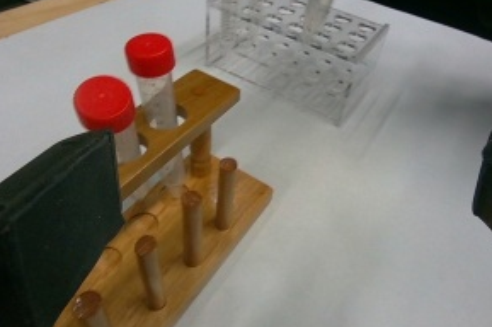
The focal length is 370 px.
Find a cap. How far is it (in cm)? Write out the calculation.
Pixel: (102, 94)
Endpoints: (74, 103), (133, 103)
Size in pixels = 133 - 74 = 59 px
True size: about 2.0 cm
Depth = focal length * true size / size in pixels = 370 * 2.0 / 59 = 12.5 cm
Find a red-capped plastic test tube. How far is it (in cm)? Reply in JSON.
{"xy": [148, 48], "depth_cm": 15.9}
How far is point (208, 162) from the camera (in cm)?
25.4
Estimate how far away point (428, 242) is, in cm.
25.6
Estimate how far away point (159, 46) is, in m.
0.160
